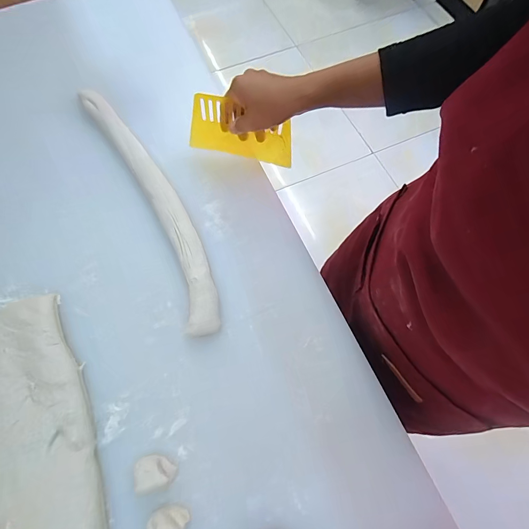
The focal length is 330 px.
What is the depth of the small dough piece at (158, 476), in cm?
35.3
